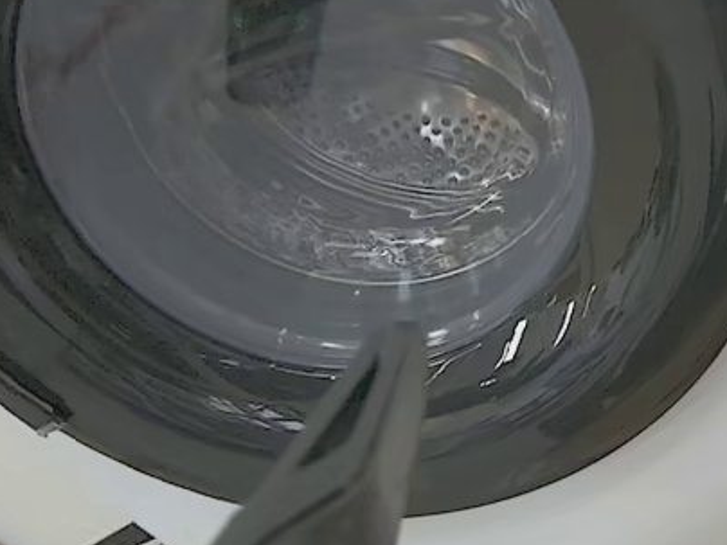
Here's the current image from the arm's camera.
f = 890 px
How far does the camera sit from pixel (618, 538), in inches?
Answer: 24.6 inches
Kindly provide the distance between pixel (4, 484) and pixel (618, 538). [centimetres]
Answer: 124.1 centimetres
